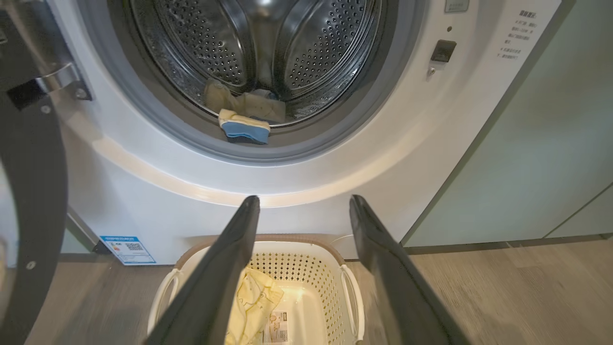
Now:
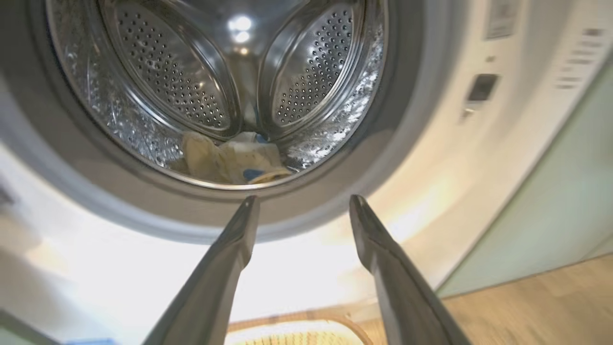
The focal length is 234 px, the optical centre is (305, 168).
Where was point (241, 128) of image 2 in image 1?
[256, 85]
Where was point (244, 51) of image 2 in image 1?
[266, 14]
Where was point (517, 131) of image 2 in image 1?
[468, 89]
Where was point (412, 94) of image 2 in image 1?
[389, 50]
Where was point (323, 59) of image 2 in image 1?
[335, 29]
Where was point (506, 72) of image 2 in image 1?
[461, 40]
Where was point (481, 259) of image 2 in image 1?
[444, 209]
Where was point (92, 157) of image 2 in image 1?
[148, 77]
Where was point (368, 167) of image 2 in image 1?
[354, 108]
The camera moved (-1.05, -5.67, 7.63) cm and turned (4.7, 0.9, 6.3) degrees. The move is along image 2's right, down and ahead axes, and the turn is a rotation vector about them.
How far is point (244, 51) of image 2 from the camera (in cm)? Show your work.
In image 1: (266, 14)
Lens distortion: small
Without the rotation = (266, 14) rotated by (-4.7, -0.9, -6.3) degrees = (249, 45)
Shift in y = 45 - 51 = -6 px, too small to triangulate
Depth by eye ≈ 43.9 cm
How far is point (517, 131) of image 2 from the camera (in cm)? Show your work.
In image 1: (468, 89)
Lens distortion: too large to triangulate
Depth by eye ≈ 19.5 cm
